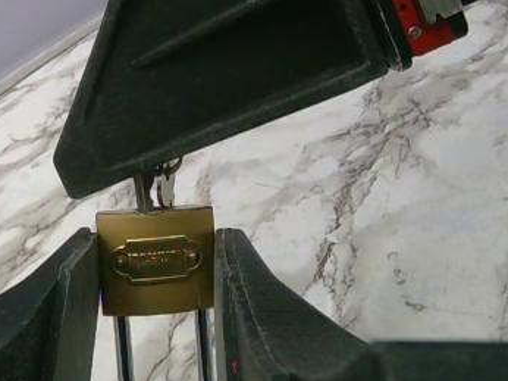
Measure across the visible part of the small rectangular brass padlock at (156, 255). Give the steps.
True size ≈ 2.6 cm
Endpoints: (154, 210), (160, 314)
Size in the image = sqrt((160 - 154)^2 + (314 - 210)^2) = 104 px
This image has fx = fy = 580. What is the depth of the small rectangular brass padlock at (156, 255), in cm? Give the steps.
Distance from the camera = focal length * true size / size in the image = 580 * 2.6 / 104 = 14.5 cm
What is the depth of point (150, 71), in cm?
13.4
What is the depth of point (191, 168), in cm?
43.4
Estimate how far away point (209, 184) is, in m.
0.42
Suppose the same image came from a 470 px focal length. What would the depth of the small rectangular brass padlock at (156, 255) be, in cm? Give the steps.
Distance from the camera = focal length * true size / size in the image = 470 * 2.6 / 104 = 11.8 cm
